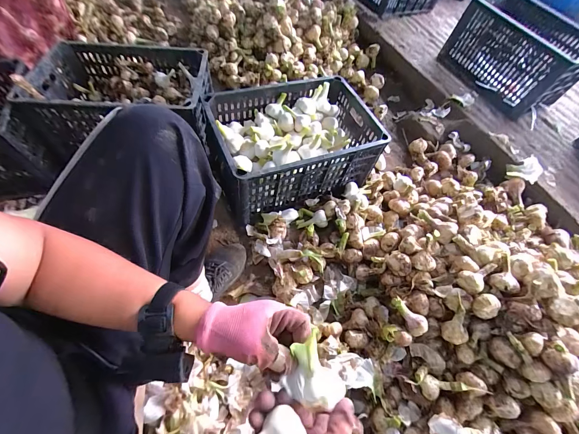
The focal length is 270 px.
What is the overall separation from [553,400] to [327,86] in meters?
0.870

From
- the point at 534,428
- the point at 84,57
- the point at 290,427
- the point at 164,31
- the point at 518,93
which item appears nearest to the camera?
the point at 290,427

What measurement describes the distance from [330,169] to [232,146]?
268 mm

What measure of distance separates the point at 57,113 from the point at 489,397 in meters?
1.151

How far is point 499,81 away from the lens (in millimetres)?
1006

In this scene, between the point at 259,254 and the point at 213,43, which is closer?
the point at 259,254

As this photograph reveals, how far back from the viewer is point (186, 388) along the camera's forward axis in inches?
20.74

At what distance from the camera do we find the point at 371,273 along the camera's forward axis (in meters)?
0.725

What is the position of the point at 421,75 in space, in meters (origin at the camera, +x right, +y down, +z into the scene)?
(0.526, -0.562, 1.086)

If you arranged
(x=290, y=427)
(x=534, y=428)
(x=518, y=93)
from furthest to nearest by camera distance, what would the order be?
(x=518, y=93) → (x=534, y=428) → (x=290, y=427)

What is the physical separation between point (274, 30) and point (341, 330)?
1.033 metres

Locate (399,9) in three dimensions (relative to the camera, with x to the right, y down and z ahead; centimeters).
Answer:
(48.7, -91.9, 121.0)

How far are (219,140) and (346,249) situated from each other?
1.407ft

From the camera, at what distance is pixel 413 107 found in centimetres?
107.6

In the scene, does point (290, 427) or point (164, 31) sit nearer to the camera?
point (290, 427)

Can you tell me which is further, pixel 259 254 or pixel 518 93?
pixel 518 93

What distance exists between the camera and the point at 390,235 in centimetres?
73.3

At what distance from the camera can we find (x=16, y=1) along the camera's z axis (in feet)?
2.668

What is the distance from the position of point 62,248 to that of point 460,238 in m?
0.742

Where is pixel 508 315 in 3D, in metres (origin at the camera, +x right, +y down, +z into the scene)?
(0.456, 0.205, 0.567)

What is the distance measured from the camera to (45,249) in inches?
11.33

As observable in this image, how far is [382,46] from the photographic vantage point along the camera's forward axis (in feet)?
3.772

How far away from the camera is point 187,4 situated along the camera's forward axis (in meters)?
1.199
